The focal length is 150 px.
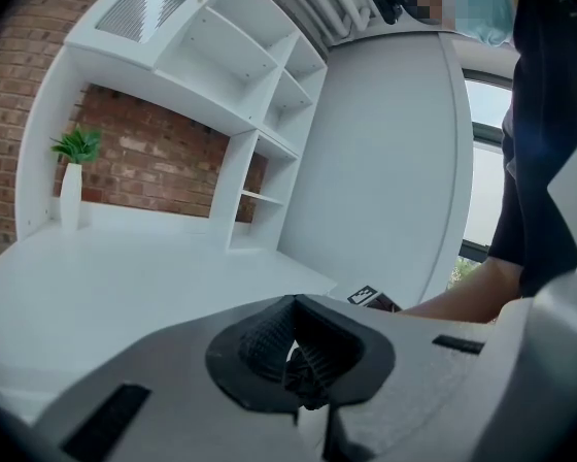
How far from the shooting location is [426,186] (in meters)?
0.650

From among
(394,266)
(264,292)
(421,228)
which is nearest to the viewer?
(264,292)

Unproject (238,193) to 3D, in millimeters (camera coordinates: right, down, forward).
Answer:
(-198, -147, 588)

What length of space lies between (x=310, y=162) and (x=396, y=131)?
2.082ft

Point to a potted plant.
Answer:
(70, 172)

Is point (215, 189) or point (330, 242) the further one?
point (330, 242)

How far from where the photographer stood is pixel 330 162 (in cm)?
101.6

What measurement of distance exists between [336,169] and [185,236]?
0.976m

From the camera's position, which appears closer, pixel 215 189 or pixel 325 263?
pixel 215 189

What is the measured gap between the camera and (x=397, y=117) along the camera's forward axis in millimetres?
714

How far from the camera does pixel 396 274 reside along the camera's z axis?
746mm

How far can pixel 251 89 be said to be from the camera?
0.586 m

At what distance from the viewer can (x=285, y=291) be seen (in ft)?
1.609

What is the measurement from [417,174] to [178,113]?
4.143 ft

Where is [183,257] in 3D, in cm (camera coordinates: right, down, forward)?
(-35.7, 9.4, 47.7)

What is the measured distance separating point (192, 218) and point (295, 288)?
1.898 feet

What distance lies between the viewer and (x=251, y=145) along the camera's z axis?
22.03 inches

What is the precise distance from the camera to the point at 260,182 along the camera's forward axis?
0.986m
